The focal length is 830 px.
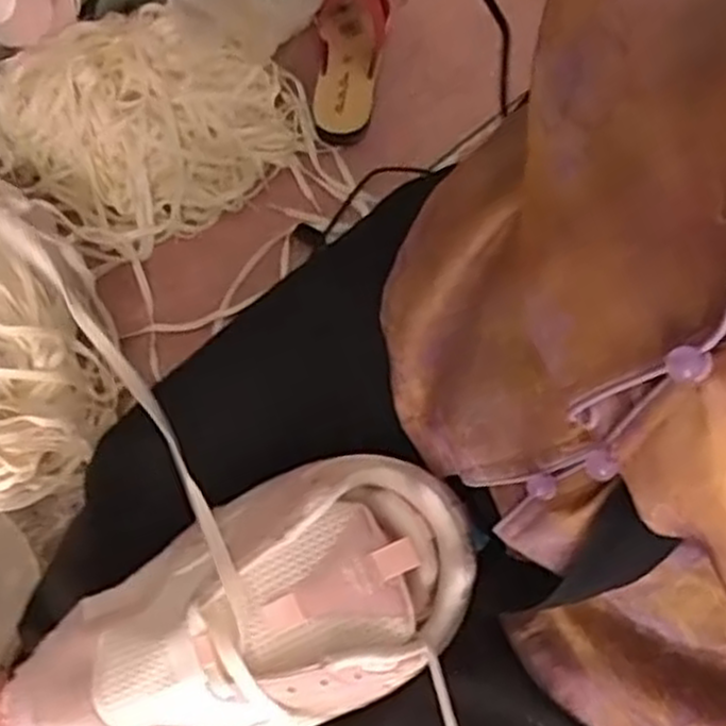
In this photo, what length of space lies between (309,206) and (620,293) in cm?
70.0

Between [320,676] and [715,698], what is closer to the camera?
[715,698]

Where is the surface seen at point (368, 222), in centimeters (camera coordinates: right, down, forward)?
(0.3, -8.7, 52.0)

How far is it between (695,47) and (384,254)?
29.0 cm

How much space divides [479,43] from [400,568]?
737 millimetres

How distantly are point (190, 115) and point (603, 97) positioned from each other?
2.197ft

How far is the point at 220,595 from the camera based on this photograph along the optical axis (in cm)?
42.6

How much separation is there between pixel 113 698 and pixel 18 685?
7.1 cm

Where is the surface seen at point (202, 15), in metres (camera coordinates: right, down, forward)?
(-0.171, -0.370, 0.893)

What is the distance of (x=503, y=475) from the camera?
0.36 metres

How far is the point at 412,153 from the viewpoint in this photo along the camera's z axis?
936mm

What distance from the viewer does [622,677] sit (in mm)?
374

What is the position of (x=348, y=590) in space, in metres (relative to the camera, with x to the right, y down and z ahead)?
(-0.008, 0.115, 0.417)

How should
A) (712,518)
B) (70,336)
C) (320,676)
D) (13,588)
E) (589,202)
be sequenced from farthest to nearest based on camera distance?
(13,588) → (70,336) → (320,676) → (589,202) → (712,518)

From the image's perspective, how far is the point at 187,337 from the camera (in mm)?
893

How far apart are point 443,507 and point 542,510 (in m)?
0.10

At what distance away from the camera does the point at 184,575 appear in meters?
0.45

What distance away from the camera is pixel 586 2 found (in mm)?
267

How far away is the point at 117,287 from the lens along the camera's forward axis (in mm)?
931

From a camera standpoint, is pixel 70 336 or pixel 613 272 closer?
pixel 613 272

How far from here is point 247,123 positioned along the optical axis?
89.3cm

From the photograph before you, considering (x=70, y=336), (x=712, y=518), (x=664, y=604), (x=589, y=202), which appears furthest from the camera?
(x=70, y=336)
